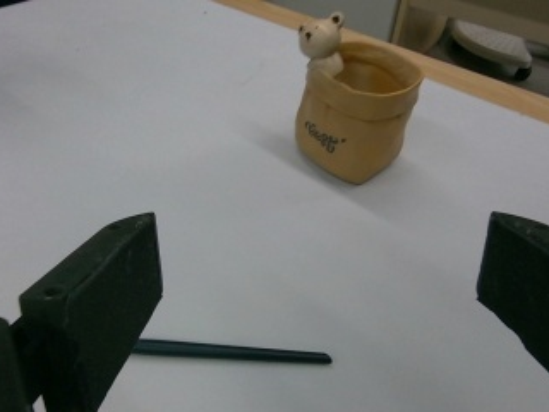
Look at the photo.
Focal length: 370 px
The scene depth at the spot at pixel (419, 218) is 25.8cm.
The real-world distance between the spot at pixel (398, 215) and the spot at pixel (419, 218) is approximately 1.4cm.
Measured from the camera, the spot at pixel (510, 234) is 8.2cm away.
The spot at pixel (398, 215) and the spot at pixel (525, 387) differ in depth, and the closer of them is the spot at pixel (525, 387).
The distance from the camera to the spot at pixel (122, 48) is 42.8cm.
The vector from the spot at pixel (254, 287) to the spot at pixel (510, 234) has a length of 15.9cm.
